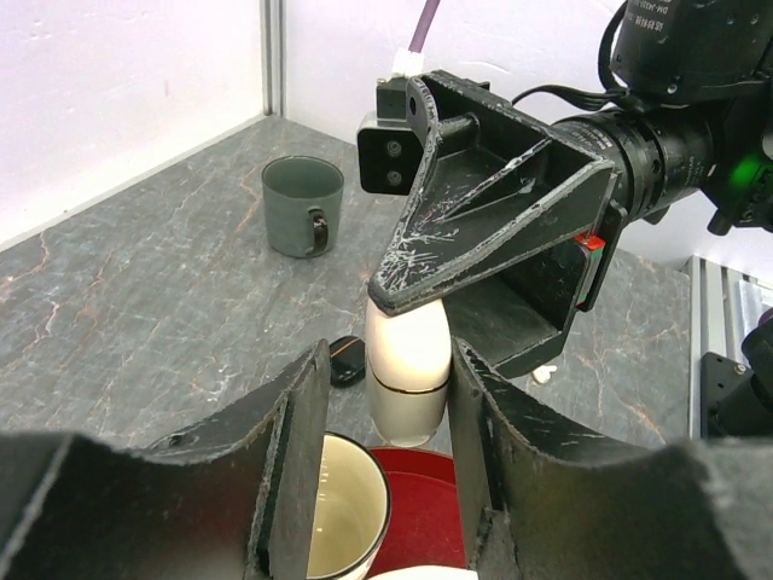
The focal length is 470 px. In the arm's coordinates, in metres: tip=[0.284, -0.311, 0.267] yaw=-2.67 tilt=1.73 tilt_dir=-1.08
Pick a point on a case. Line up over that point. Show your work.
Case: at (410, 369)
Where the gripper would land: (388, 350)
Offset right in the picture ≈ 0.005 m
Offset up in the picture ≈ -0.022 m
Picture right, in the arm's axes = (cos(yaw), sin(yaw)) = (cos(-2.67), sin(-2.67)) = (-0.891, -0.454)
Picture up, in the arm's axes = (-sin(yaw), cos(yaw)) = (0.454, -0.891)
Move = offset right × picture right + offset up × picture up = 0.005 × (-0.891, -0.454) + (-0.022) × (0.454, -0.891) = (-0.014, 0.017) m
Goal = tip + move = (0.284, -0.311) + (-0.014, 0.017) = (0.270, -0.294) m
Length of the move = √((-0.014)² + 0.017²) = 0.022 m
Lined up already (within 0.02 m)? 0.022 ≥ 0.02, so no
